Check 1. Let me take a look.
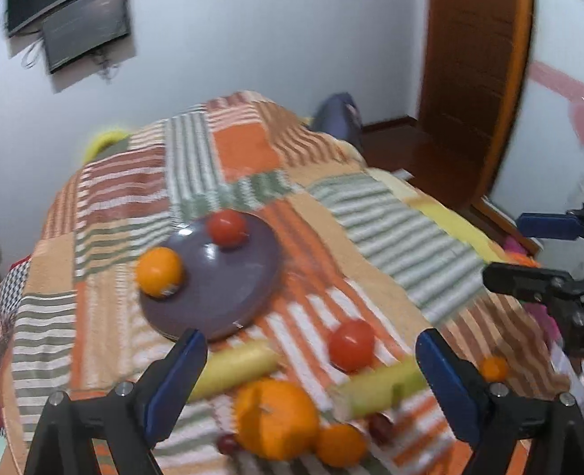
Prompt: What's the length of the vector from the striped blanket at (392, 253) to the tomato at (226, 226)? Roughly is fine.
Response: ~0.20 m

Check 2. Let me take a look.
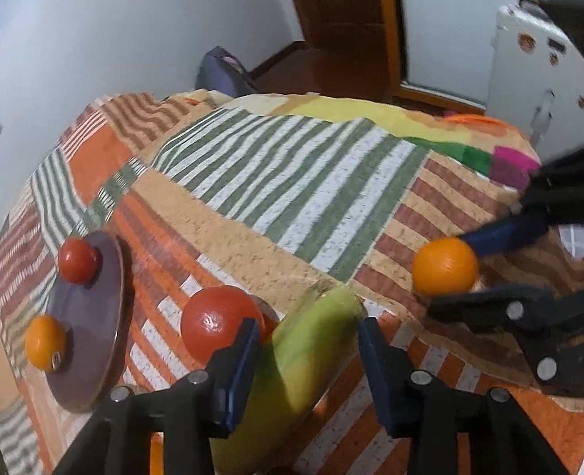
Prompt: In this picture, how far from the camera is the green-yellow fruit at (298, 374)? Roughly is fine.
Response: ~0.10 m

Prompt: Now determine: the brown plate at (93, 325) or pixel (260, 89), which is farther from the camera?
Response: Pixel (260, 89)

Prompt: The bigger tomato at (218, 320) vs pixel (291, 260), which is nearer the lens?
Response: The bigger tomato at (218, 320)

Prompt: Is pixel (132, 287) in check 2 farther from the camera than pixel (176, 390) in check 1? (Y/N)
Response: Y

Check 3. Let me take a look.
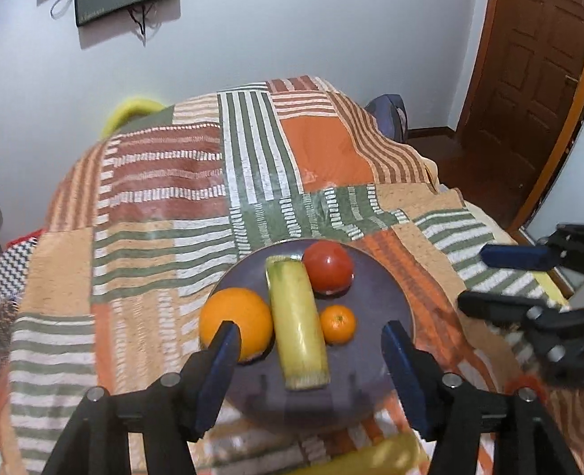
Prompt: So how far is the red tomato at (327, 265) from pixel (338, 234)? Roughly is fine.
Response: ~0.10 m

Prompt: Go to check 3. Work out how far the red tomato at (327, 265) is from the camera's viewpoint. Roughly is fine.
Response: ~0.24 m

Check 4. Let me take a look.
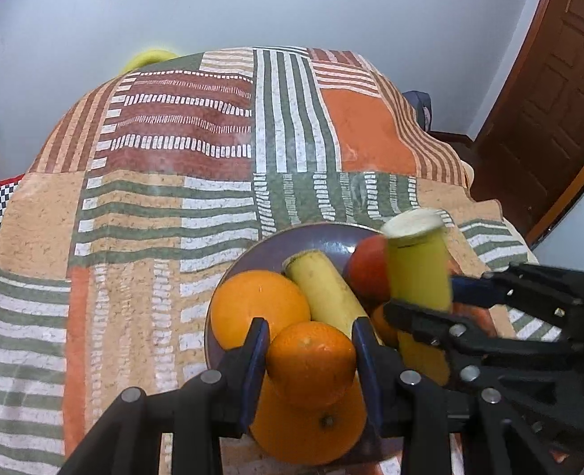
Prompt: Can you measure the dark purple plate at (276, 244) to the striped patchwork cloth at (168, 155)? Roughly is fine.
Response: ~0.16 m

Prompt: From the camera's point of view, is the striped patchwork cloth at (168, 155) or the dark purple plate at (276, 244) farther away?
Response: The striped patchwork cloth

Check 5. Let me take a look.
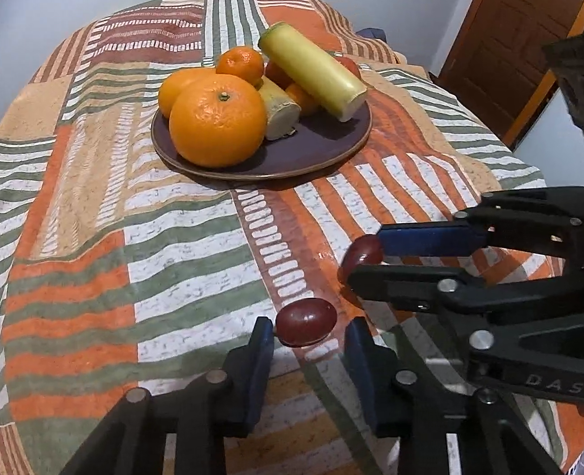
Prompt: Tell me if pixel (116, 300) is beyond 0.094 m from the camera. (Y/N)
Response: Y

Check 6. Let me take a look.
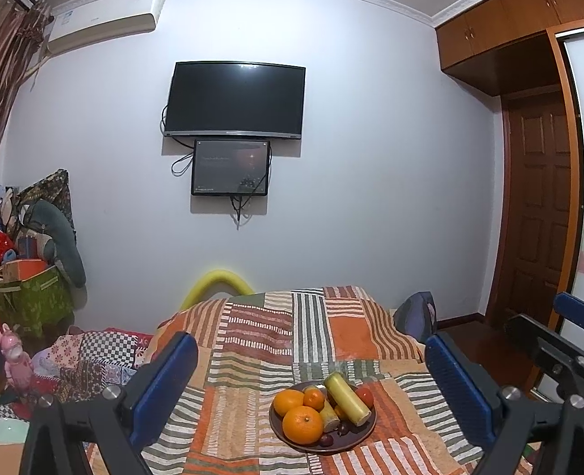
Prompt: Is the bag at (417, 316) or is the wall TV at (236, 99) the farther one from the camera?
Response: The bag

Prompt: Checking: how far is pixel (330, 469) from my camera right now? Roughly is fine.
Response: ~0.29 m

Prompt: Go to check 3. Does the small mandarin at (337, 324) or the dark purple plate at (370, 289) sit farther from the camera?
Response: The dark purple plate

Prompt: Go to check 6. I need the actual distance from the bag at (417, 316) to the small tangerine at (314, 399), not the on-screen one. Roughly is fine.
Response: ~1.31 m

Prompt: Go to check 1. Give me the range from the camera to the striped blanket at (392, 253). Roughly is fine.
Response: ~0.32 m

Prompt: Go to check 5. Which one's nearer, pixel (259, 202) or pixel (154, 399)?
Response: Pixel (154, 399)

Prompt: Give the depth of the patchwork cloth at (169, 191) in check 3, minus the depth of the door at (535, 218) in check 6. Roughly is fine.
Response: -1.07 m

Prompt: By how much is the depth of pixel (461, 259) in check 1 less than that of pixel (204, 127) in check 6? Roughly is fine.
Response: 0.97 m

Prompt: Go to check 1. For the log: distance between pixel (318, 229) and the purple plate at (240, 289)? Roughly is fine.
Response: ~0.12 m

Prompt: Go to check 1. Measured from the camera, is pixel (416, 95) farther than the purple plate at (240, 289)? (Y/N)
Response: Y

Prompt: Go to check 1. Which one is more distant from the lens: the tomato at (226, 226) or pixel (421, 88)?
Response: Pixel (421, 88)

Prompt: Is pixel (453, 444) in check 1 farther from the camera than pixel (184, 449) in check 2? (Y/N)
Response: Y

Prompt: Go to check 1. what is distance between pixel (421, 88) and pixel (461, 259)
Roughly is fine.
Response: ~1.99 m

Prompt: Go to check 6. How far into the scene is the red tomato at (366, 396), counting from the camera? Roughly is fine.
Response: ~0.41 m

